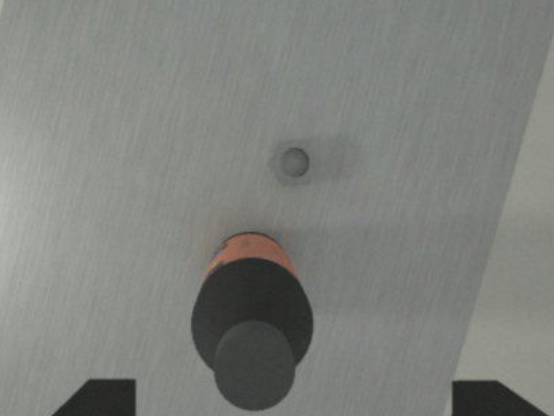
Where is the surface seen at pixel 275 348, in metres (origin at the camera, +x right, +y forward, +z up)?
(-0.001, 0.190, -0.052)

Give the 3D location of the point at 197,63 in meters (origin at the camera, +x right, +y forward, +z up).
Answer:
(-0.057, 0.361, 0.104)

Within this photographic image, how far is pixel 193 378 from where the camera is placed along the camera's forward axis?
37.8cm

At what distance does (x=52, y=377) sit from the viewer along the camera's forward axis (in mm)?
371

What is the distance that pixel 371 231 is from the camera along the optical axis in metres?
0.38

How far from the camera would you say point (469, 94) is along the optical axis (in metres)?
0.38

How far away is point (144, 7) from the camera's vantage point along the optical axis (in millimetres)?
356

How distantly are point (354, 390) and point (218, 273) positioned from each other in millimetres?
194

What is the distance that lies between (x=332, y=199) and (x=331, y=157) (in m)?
0.03

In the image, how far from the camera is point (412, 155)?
37.6 cm

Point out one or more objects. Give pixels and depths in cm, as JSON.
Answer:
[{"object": "bottle", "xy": [251, 301], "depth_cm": 21.9}]

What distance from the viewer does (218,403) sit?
1.248ft

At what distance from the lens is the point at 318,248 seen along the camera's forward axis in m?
0.38
